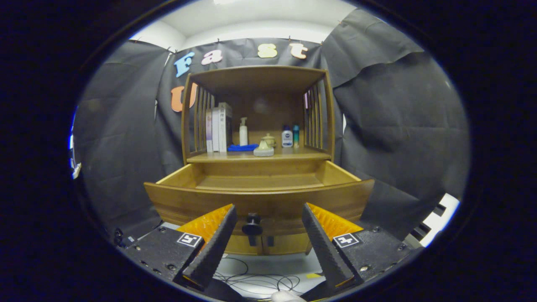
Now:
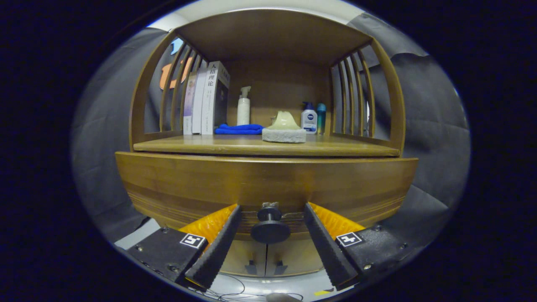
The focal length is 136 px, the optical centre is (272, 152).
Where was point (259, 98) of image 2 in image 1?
[253, 123]
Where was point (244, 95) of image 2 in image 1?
[243, 123]
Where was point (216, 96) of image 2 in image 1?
[226, 127]
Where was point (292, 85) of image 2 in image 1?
[277, 110]
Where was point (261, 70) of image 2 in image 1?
[252, 100]
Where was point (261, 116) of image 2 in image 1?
[255, 137]
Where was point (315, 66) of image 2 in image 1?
[294, 92]
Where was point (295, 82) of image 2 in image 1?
[278, 108]
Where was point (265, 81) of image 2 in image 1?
[256, 109]
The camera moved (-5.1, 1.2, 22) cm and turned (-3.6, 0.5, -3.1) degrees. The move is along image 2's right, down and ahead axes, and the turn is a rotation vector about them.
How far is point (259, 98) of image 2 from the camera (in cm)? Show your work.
Match in image 1: (253, 123)
Lens distortion: too large to triangulate
Depth ≈ 52.2 cm
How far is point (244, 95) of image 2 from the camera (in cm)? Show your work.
Match in image 1: (243, 123)
Lens distortion: too large to triangulate
Depth ≈ 48.5 cm
